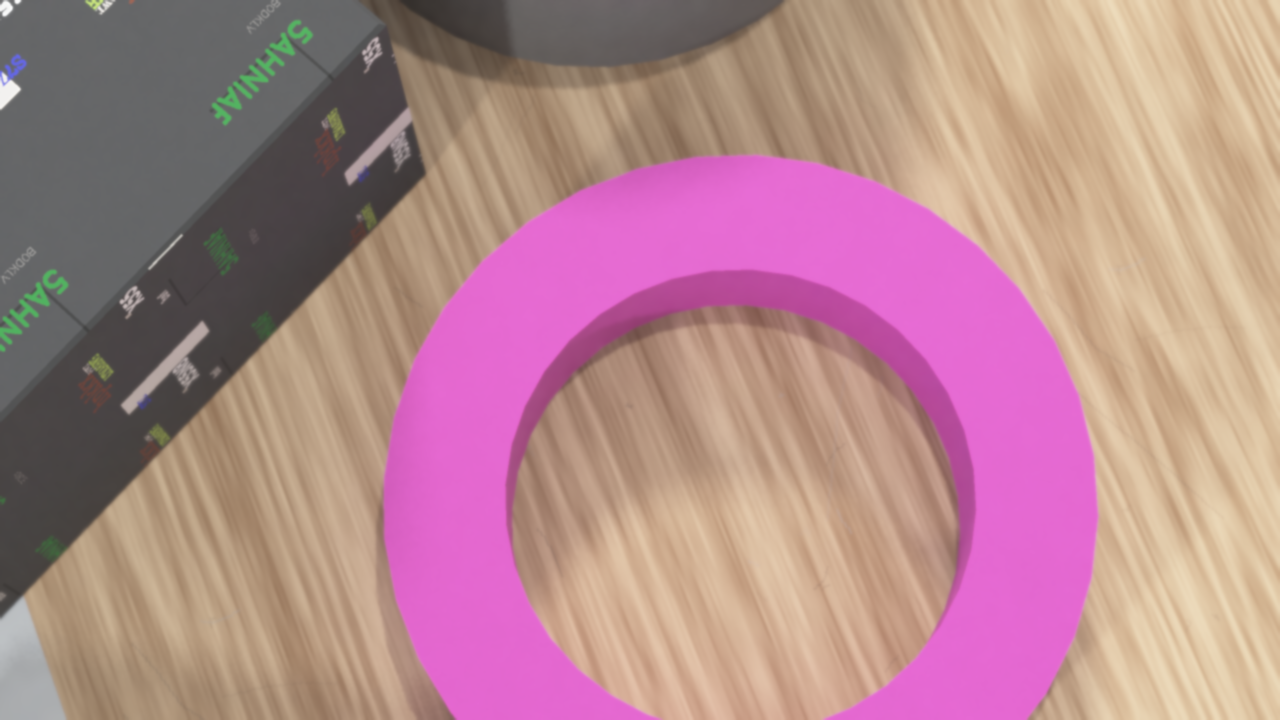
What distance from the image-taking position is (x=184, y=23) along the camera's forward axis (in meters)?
0.409

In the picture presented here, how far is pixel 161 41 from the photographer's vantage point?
1.339 feet

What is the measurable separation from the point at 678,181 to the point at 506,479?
5.7 cm

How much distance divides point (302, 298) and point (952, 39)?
0.123 meters

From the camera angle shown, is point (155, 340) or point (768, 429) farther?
point (768, 429)

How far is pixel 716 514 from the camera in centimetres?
47.0

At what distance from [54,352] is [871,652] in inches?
5.86

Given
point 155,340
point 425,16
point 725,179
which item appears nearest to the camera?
point 155,340

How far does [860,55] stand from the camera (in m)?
0.488

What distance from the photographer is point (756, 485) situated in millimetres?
471

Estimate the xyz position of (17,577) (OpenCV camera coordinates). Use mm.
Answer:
(-103, 36, 457)

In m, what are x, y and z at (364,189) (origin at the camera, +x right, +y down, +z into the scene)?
(-0.046, -0.028, 0.460)

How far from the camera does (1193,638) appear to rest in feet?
1.526

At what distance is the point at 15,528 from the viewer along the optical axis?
437 mm

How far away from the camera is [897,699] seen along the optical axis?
43.9 centimetres

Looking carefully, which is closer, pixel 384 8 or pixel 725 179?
pixel 725 179

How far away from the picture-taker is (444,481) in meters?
0.447

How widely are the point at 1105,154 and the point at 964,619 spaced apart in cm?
9.3

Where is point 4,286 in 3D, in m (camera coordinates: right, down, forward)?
(-0.092, -0.011, 0.400)

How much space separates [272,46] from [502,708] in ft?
0.364

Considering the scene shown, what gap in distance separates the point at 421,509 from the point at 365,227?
5.7cm

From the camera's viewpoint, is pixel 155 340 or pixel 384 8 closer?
pixel 155 340

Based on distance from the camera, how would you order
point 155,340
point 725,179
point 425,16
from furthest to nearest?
point 425,16
point 725,179
point 155,340
